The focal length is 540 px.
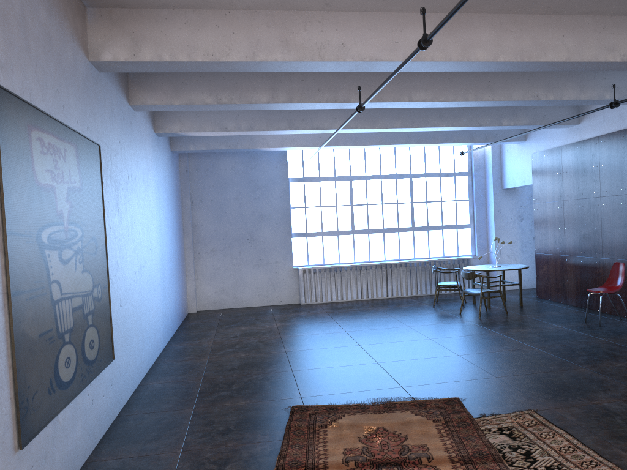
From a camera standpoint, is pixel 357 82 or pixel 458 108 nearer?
pixel 357 82

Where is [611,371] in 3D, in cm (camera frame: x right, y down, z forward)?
(309, 140, 608)

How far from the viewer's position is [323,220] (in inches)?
516

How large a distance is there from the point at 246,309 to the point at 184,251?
75.5 inches

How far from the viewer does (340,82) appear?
7382 millimetres

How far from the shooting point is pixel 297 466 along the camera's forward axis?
3984mm

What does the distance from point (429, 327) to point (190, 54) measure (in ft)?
19.4

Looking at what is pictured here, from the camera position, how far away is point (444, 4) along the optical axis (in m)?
5.48

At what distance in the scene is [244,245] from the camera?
1270 centimetres

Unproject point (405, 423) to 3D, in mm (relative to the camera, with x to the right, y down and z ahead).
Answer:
(604, 1544, 4730)

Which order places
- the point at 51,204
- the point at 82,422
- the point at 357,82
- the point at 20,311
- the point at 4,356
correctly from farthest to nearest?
the point at 357,82 > the point at 82,422 > the point at 51,204 > the point at 20,311 > the point at 4,356

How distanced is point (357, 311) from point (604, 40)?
6.85 meters

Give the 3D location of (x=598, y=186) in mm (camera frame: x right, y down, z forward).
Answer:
(4669, -1079, 9666)

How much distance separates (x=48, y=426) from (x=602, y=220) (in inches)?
358

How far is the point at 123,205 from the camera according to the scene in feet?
20.5

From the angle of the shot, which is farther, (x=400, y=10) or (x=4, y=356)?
(x=400, y=10)

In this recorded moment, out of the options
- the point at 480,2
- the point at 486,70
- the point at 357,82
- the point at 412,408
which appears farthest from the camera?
the point at 357,82

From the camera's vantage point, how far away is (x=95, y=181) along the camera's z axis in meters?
5.06

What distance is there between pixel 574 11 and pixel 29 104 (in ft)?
17.6

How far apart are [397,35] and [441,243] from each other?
852 cm

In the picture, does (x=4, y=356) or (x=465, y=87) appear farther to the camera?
(x=465, y=87)

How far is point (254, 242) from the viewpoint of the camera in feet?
41.8

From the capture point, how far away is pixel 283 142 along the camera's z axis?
36.7 ft
